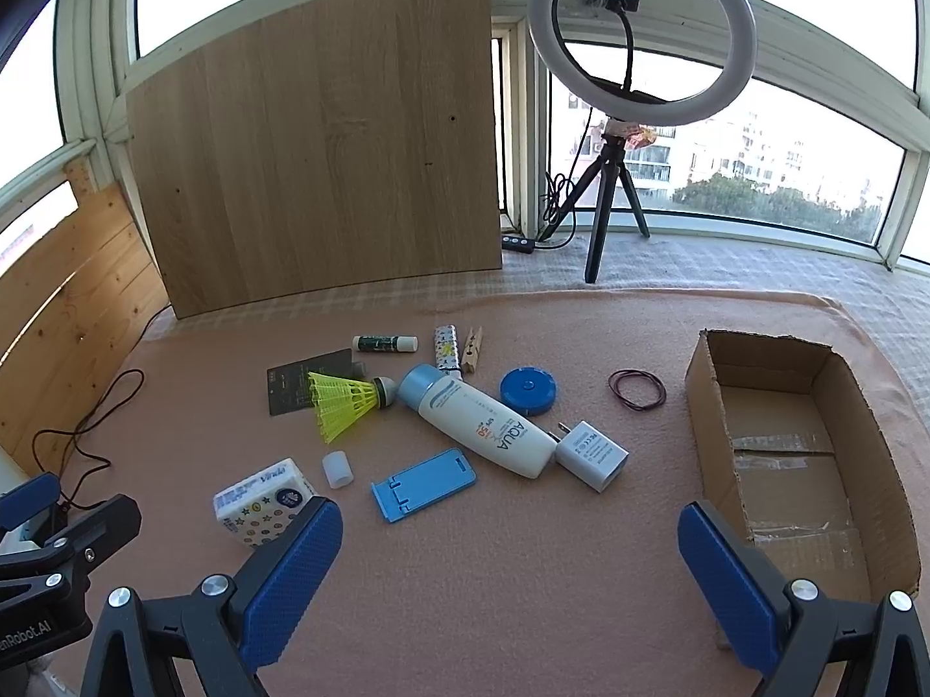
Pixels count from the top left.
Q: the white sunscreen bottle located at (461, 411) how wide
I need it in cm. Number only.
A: 4.4
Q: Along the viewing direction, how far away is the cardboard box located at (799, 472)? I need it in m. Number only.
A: 0.284
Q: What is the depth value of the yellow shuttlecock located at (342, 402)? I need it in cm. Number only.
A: 31.6
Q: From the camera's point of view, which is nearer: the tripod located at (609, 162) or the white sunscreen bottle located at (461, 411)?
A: white sunscreen bottle
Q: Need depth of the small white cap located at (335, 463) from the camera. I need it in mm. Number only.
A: 304
